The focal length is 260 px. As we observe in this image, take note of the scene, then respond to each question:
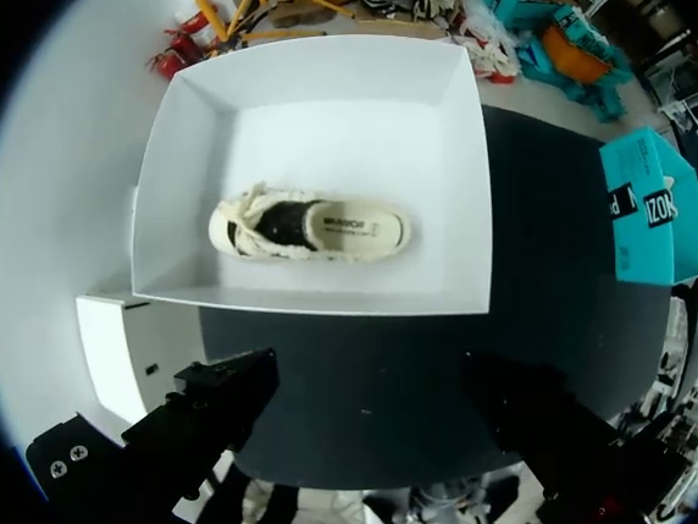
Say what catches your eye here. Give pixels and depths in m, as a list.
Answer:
- box (326, 99): 0.344 m

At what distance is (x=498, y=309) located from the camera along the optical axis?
1.086 ft

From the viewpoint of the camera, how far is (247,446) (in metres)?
0.362

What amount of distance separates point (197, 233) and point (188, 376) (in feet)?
1.155

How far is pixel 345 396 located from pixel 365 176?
31.8 centimetres

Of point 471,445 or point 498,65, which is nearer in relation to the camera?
point 471,445

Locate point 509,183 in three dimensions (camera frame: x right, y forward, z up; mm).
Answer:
(244, 329, 122)

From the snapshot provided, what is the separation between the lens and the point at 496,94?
103.4 centimetres

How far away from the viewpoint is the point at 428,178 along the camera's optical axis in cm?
33.7

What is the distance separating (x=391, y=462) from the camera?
0.342m

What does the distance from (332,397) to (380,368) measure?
8.7 centimetres

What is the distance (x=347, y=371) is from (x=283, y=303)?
0.167 meters

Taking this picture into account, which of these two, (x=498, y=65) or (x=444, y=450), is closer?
(x=444, y=450)

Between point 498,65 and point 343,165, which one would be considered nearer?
point 343,165

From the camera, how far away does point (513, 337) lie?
0.329m

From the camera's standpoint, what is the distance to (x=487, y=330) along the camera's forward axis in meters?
0.332

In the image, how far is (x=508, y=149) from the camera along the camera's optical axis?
1.074 feet

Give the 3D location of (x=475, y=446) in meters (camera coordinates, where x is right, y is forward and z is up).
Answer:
(0.217, 0.331, -0.330)
